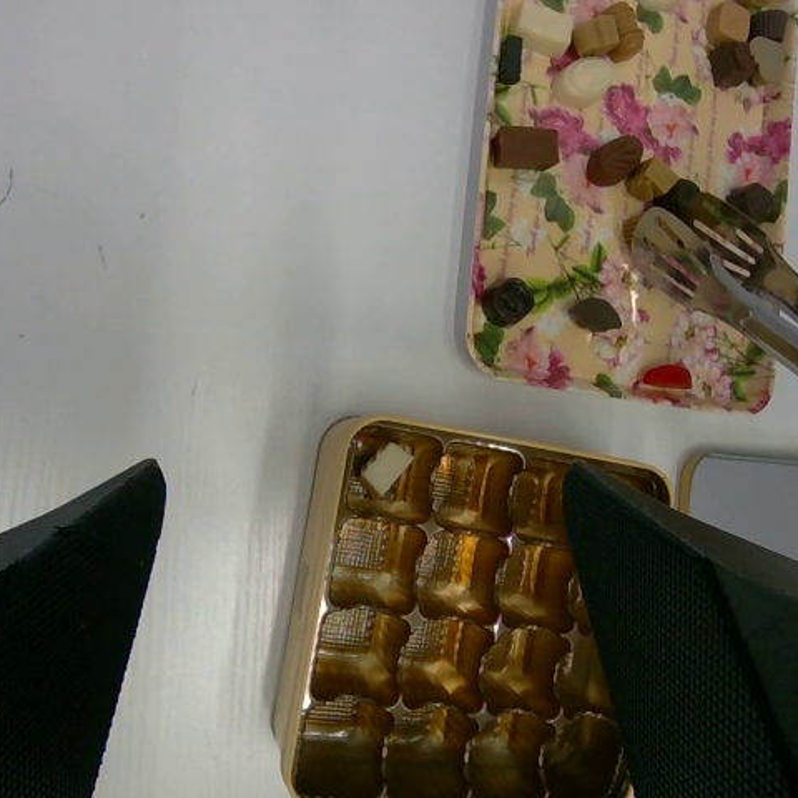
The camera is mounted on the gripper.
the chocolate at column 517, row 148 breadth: 2.2 cm.
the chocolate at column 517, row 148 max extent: 3.8 cm.
